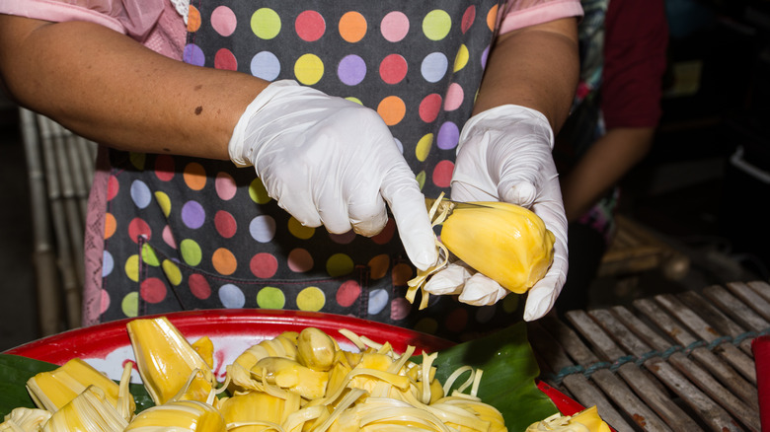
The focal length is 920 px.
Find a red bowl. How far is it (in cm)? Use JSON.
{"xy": [234, 340], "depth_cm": 73.6}
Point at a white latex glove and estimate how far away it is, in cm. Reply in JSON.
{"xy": [513, 180], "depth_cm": 70.0}
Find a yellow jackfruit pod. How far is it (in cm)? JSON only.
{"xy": [500, 243], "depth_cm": 63.5}
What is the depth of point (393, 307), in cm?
84.3
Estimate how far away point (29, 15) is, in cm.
70.4
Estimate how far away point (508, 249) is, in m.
0.633
